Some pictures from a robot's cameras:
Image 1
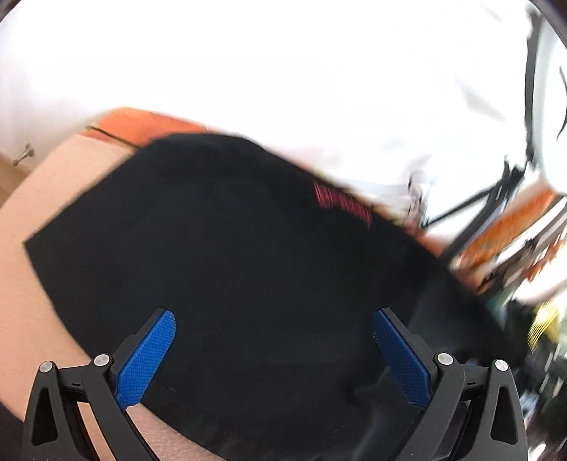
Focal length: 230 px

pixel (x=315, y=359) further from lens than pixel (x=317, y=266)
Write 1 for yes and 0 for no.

0

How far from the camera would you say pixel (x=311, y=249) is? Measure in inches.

8.0 in

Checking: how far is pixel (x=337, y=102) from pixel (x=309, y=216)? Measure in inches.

5.2 in

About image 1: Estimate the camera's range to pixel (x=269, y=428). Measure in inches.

4.1 in

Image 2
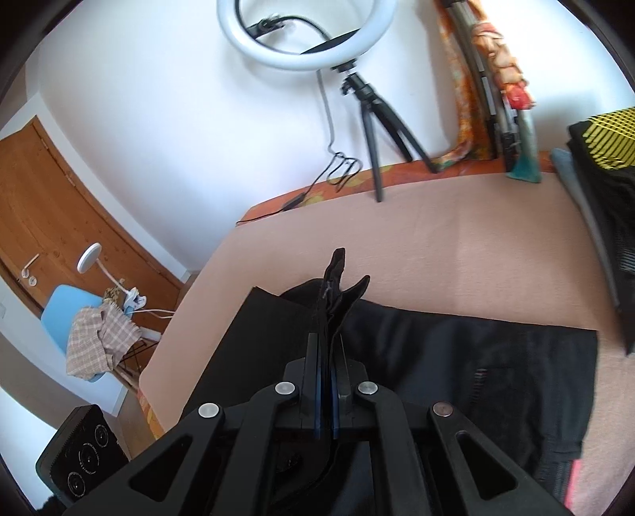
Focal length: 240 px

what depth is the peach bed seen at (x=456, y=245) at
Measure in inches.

9.4 in

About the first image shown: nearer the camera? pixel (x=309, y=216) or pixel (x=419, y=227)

Pixel (x=309, y=216)

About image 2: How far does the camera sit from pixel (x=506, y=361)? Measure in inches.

5.1 in

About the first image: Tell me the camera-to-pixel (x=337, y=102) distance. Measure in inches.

9.1 in

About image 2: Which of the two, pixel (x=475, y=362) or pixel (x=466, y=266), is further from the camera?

Pixel (x=466, y=266)

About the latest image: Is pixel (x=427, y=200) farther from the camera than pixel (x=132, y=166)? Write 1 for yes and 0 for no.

0

